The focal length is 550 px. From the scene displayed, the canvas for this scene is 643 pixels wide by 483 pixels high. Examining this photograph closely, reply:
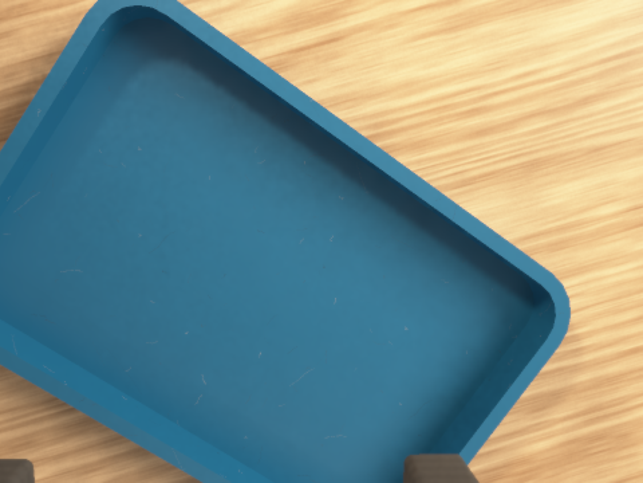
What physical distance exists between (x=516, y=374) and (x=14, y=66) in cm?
23.0

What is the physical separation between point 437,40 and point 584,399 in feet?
0.554

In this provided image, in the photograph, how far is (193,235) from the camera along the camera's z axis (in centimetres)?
21.8

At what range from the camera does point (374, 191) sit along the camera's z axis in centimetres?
22.3

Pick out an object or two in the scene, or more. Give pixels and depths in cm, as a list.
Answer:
- tray (236,269): 22.2 cm

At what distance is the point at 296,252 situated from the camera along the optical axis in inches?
8.80

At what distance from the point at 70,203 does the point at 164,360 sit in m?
0.073

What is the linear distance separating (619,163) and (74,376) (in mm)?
239

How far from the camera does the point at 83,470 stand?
9.13 inches

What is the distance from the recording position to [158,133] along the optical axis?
21.0 cm

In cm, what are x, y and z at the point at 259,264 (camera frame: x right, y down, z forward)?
(-2.5, 1.0, 22.3)

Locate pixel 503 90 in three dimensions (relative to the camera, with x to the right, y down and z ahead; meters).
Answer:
(0.073, -0.061, 0.225)

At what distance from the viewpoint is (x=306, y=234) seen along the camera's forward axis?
22.3cm

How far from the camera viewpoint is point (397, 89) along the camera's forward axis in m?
0.220

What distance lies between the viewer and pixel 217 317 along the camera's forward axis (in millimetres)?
224
